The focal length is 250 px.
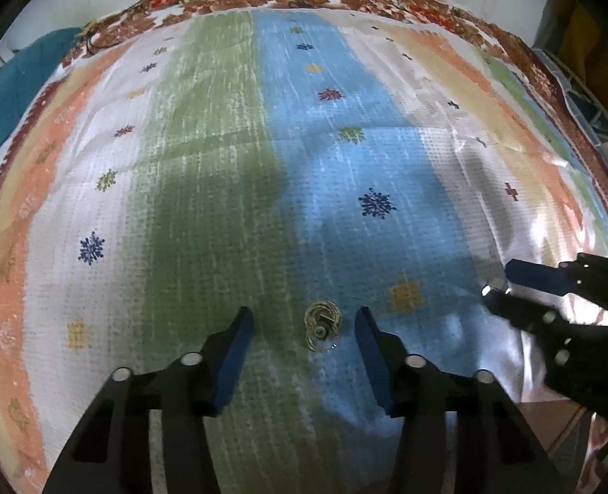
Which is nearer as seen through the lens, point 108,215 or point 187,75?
point 108,215

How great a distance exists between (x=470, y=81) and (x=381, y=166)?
12.26 inches

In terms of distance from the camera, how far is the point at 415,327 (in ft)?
0.396

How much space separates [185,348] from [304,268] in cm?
7.5

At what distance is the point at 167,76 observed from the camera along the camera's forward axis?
19.1cm

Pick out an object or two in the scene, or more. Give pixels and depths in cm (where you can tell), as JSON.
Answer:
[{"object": "floor", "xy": [558, 422]}, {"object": "teal cloth", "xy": [12, 87]}, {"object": "striped cloth", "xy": [218, 168], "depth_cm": 15.0}]

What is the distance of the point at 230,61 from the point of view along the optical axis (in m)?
0.205

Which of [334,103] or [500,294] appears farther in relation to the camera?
[334,103]

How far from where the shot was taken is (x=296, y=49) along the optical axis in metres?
0.223

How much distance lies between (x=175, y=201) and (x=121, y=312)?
0.074m

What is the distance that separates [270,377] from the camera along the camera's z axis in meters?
0.105

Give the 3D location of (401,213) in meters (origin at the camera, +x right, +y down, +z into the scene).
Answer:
(0.061, -0.021, 0.146)

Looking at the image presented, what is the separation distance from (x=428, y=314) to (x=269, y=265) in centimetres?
9.3

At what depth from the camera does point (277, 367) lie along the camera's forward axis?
0.352 feet

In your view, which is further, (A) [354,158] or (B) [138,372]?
(A) [354,158]

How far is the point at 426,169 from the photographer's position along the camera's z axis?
0.162 meters

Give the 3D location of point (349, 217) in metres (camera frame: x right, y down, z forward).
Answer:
(0.026, -0.017, 0.143)

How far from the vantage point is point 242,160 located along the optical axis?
0.153m
